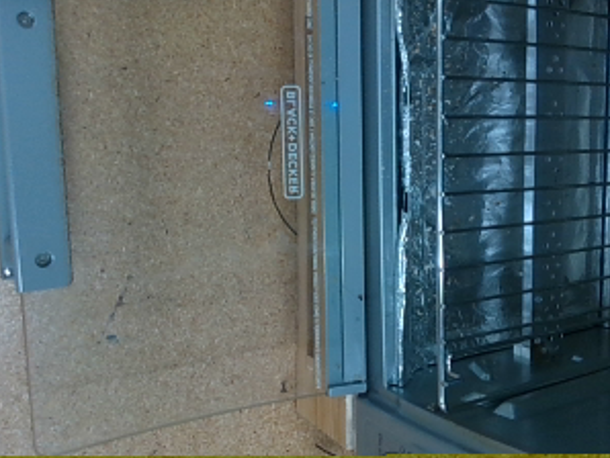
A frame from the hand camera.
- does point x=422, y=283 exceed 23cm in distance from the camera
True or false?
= true
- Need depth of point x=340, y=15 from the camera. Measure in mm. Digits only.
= 351
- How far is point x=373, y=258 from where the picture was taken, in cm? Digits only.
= 36.2
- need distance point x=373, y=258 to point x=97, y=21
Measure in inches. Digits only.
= 7.8
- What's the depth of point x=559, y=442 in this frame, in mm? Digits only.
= 304
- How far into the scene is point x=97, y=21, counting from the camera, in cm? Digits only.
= 33.6
